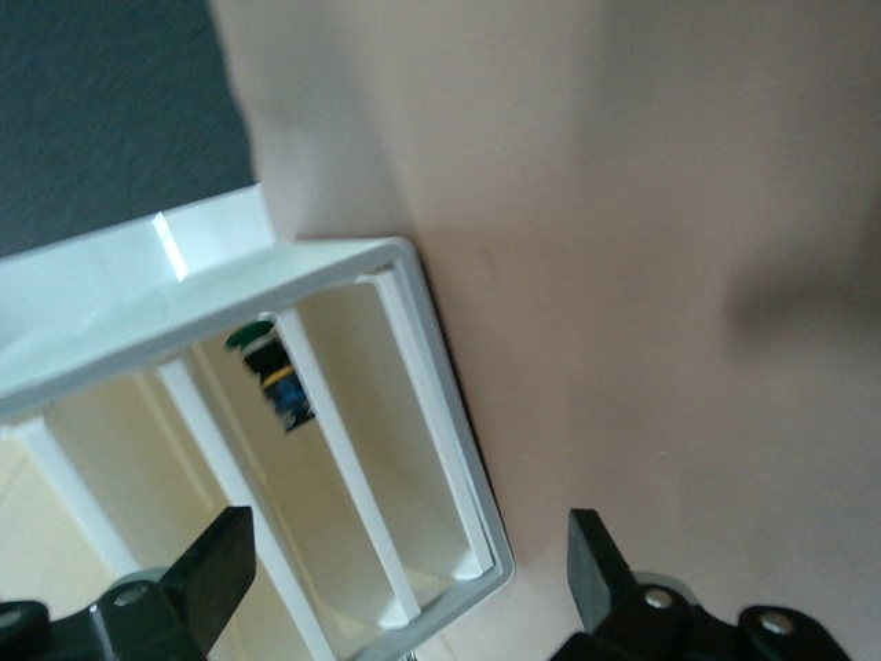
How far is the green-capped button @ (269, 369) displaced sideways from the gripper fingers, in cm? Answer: 10.8 left
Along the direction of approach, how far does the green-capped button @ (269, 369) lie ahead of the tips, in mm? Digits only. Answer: 196
